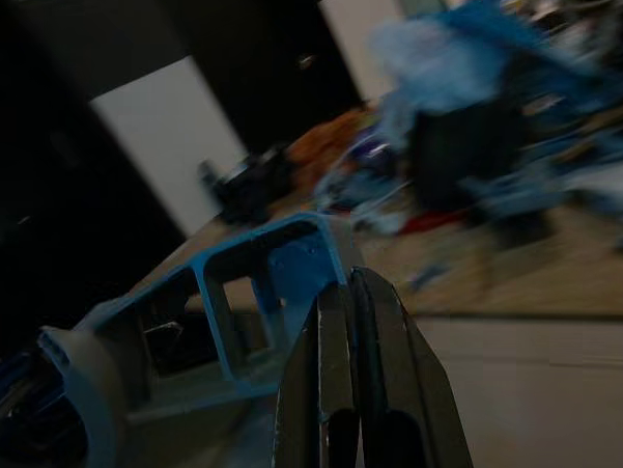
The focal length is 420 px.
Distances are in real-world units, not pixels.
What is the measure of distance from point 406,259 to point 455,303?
88 millimetres

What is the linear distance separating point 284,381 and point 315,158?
2.127 ft

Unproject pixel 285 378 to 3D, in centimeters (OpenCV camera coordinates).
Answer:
(-0.5, 2.6, 7.7)

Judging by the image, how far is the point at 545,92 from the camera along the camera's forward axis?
453 millimetres

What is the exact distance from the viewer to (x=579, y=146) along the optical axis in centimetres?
41.5

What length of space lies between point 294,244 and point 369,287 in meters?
0.040

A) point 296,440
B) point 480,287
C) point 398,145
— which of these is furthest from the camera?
point 398,145

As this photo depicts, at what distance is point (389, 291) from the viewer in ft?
0.304

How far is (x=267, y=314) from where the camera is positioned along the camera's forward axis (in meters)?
0.138

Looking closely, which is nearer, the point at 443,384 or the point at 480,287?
the point at 443,384

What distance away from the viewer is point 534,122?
43.4cm

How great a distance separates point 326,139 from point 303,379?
655 mm

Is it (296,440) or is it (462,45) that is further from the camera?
(462,45)

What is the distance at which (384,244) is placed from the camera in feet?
1.527

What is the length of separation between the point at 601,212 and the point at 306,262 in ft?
1.097

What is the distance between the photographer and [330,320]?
0.275ft

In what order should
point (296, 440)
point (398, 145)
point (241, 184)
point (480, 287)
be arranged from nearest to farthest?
point (296, 440)
point (480, 287)
point (398, 145)
point (241, 184)

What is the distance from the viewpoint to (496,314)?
321mm

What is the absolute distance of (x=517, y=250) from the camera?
36.3 centimetres

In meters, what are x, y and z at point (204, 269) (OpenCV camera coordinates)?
(-0.033, 0.011, 0.131)

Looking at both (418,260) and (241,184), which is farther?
(241,184)

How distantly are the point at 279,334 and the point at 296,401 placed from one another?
2.46 inches

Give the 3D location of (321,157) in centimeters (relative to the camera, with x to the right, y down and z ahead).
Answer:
(1.7, -12.8, 69.6)
